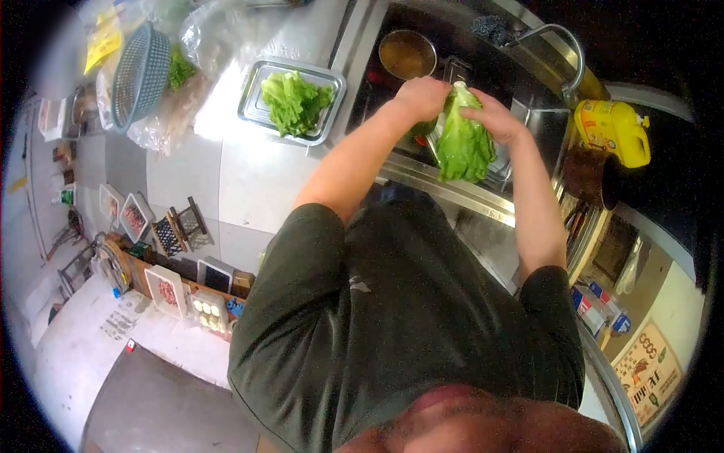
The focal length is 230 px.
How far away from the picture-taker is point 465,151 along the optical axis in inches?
14.18

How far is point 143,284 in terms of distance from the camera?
1.311 m

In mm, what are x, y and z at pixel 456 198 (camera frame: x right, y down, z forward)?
(265, -95, 554)

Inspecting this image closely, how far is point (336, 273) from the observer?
9.37 inches

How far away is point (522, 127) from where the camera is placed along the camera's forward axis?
269 mm

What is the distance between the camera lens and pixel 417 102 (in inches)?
12.86

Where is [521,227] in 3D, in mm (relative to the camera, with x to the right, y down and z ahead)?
(270, -12, 305)

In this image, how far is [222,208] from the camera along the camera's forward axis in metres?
1.393

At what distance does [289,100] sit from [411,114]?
0.913 feet

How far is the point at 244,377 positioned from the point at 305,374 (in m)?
0.055

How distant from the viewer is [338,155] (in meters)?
0.307

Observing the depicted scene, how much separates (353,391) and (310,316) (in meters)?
0.075

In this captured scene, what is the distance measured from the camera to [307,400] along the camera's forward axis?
0.146m

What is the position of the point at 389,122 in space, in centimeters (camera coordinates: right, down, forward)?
(5.2, -16.6, 31.4)

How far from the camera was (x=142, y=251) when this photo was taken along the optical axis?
128.0 centimetres
